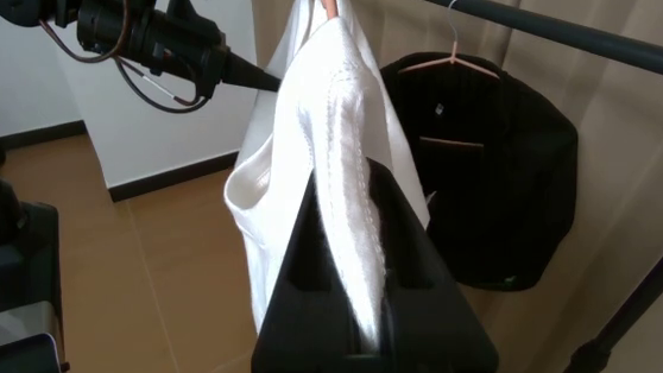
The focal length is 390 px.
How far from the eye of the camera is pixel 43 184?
6.120 ft

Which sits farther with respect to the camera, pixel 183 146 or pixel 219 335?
pixel 183 146

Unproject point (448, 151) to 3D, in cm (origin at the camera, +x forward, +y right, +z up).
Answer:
(63.5, 19.4, 5.8)

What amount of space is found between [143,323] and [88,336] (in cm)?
17.3

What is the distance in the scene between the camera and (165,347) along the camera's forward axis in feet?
4.14

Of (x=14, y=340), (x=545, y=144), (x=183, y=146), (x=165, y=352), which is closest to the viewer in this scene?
(x=14, y=340)

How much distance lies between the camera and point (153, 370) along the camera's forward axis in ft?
3.93

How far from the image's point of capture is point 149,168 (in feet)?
6.07

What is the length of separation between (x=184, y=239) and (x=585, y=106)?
4.993 ft

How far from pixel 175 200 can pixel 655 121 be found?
5.909ft

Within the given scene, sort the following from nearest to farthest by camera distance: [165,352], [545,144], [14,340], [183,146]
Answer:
[14,340] → [545,144] → [165,352] → [183,146]

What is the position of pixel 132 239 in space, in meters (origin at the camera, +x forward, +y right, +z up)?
(1.628, -0.865, -0.230)

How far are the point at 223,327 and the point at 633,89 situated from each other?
1311 millimetres

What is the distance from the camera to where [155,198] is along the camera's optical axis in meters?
1.85

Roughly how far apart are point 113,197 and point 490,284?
174.0 centimetres

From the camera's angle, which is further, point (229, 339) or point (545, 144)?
point (229, 339)

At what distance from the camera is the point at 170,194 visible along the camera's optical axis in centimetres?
189.6

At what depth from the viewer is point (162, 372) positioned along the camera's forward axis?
1.20m

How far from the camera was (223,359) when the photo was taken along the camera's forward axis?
125.6cm

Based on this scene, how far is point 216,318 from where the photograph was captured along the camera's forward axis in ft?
4.50

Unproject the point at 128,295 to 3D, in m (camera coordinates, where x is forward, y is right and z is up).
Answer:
(1.406, -0.761, -0.409)

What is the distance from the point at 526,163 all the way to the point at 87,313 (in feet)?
4.82

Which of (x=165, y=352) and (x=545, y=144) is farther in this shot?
(x=165, y=352)
